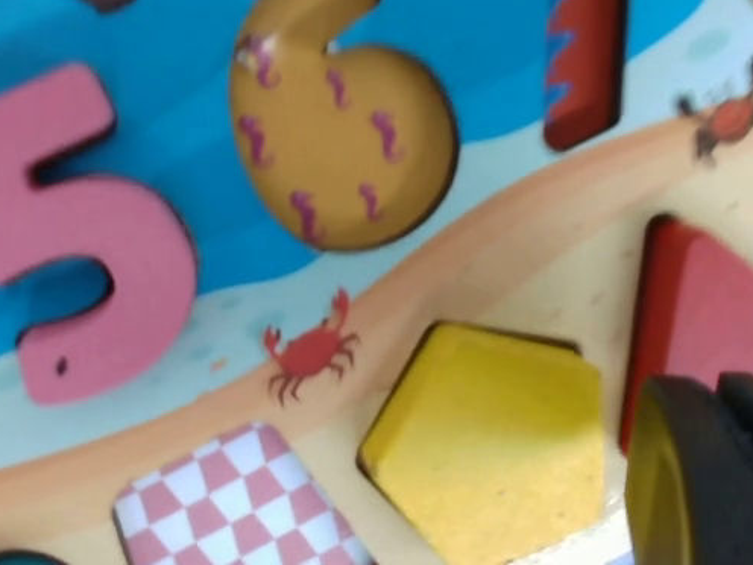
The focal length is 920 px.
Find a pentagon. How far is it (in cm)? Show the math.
Pixel: (485, 451)
Edge pixels: (362, 443), (604, 443)
Span in pixels = 604 - 362 = 242 px
Real span ≈ 3.7 cm
Distance from the camera = focal length * real span / span in pixels = 920 * 3.7 / 242 = 14.1 cm
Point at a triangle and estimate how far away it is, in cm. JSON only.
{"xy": [720, 315], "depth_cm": 14.1}
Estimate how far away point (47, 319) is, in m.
0.129
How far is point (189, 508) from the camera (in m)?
0.141
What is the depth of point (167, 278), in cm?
12.5
